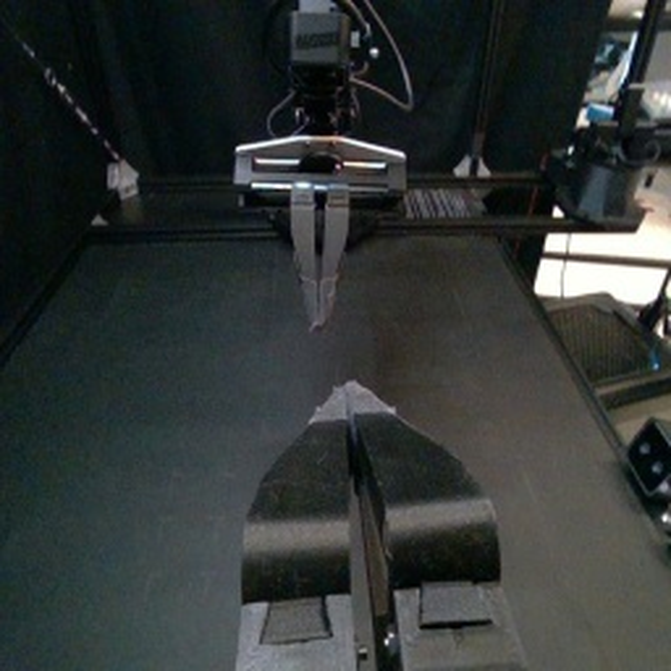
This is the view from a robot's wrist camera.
the spot at pixel x=596, y=483 observed depth: 0.43m.
dist the spot at pixel x=462, y=108 to the spot at pixel x=504, y=363: 0.52m.
depth reading for the spot at pixel x=35, y=530: 0.37m.
the spot at pixel x=378, y=378 z distance from camera: 0.52m.
